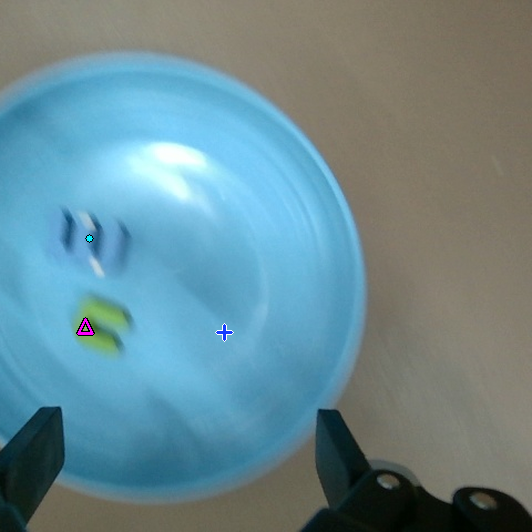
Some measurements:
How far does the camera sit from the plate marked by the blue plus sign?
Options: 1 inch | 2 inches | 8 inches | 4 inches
8 inches
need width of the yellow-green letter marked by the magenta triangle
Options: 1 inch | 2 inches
1 inch
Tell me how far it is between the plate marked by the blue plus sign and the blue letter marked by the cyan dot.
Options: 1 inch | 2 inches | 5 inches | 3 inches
3 inches
